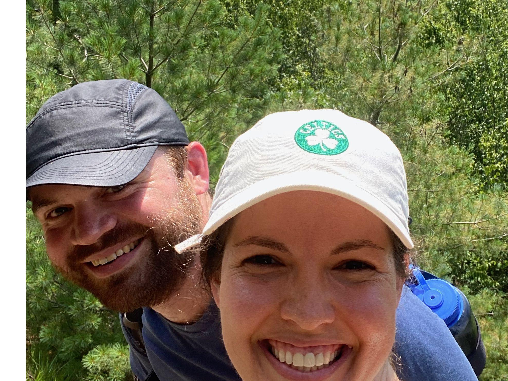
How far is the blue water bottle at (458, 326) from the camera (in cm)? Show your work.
Opposite edges: (413, 267), (485, 361)
Physical span ≈ 26.6 cm
Apparent span = √((485 - 413)² + (361 - 267)²) = 118 px
Focal length ≈ 650 px
Depth = focal length × physical span / apparent span = 650 × 26.6 / 118 = 146.5 cm
